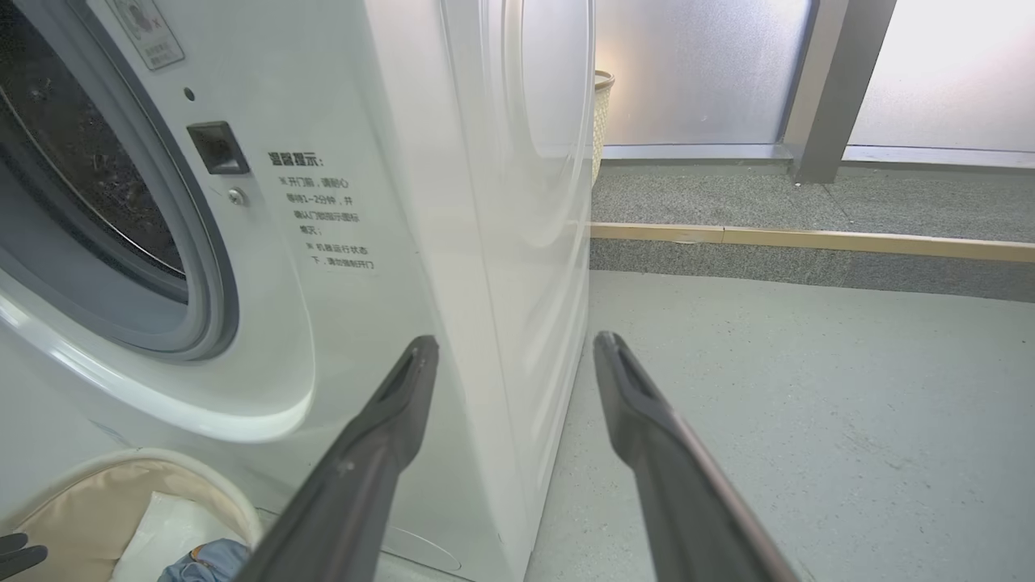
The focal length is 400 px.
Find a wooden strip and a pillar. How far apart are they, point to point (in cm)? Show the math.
Wooden strip: pixel (808, 238), depth: about 77.1 cm
Pillar: pixel (832, 81), depth: about 79.1 cm
Gap across the image: about 33.9 cm
Depth gap = 79.1 - 77.1 = 2.0 cm
Distance = sqrt(gap across the image^2 + depth gap^2) = sqrt(33.9^2 + 2.0^2) = 34.0 cm
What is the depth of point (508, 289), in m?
0.259
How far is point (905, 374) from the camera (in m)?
0.624
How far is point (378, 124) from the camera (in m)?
0.128
